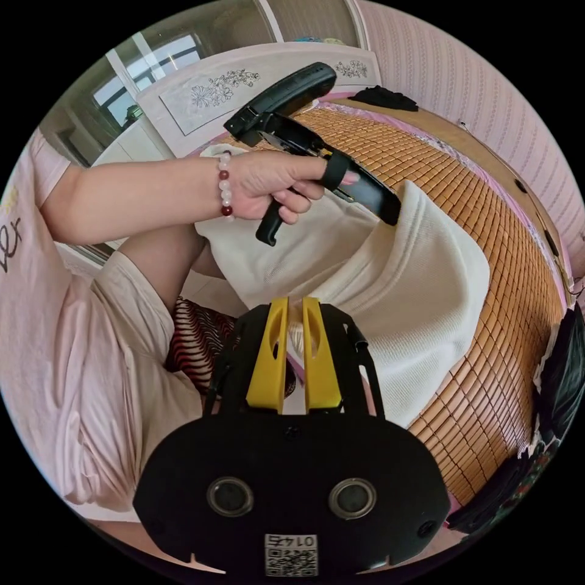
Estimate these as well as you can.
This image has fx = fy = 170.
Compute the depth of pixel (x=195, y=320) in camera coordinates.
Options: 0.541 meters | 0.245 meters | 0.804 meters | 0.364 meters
0.364 meters
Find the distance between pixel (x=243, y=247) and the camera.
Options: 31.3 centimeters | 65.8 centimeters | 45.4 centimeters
31.3 centimeters
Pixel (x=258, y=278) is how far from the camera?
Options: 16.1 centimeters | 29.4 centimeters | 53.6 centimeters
29.4 centimeters
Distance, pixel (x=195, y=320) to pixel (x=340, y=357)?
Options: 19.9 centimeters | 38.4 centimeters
38.4 centimeters
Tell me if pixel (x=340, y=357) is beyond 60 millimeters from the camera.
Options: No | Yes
Yes
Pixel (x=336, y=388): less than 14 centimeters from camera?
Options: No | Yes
Yes
